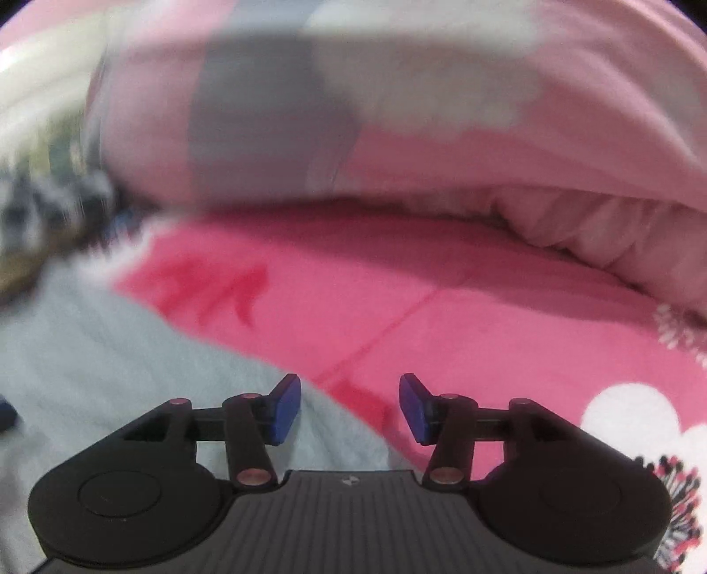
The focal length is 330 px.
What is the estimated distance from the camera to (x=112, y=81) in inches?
8.80

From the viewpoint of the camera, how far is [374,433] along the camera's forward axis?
164 millimetres

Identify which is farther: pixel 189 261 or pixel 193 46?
pixel 189 261

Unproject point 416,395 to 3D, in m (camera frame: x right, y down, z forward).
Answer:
(0.023, 0.032, 0.111)

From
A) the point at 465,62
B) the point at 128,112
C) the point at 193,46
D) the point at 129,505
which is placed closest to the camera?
the point at 129,505

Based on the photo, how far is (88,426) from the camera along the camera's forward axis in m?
0.150

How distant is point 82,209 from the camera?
28.0 cm

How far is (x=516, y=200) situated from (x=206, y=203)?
30.3 cm

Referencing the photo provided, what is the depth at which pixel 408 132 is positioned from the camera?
0.581 feet

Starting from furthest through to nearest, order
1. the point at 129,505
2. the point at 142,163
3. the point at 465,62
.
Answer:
the point at 142,163
the point at 465,62
the point at 129,505

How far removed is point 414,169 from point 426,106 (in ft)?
0.211

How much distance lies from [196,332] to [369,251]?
150 millimetres

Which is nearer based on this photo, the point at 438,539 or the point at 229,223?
the point at 438,539

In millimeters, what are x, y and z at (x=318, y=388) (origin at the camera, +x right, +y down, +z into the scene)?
(-19, 50, 190)

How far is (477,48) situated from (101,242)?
39.8 centimetres

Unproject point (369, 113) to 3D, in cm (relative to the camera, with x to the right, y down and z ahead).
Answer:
(1.1, -11.2, 17.2)

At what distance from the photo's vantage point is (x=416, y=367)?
0.199m

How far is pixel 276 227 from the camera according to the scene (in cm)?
29.5

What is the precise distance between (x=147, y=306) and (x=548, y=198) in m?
0.343

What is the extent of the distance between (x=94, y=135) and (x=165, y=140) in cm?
19.4

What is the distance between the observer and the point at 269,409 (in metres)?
0.097

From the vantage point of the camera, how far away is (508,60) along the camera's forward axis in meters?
0.115
